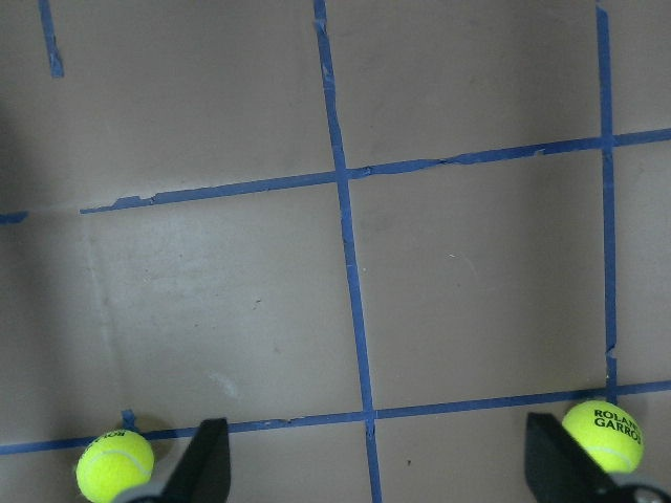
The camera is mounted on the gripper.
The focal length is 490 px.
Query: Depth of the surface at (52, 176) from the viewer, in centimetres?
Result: 45.8 centimetres
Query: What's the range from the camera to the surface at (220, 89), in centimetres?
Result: 43.7 centimetres
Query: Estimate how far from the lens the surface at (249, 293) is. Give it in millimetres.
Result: 472 millimetres
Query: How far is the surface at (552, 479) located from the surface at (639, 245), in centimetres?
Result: 39.7 centimetres
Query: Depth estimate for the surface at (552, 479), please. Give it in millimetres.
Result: 127 millimetres
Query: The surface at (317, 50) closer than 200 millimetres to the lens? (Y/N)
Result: N
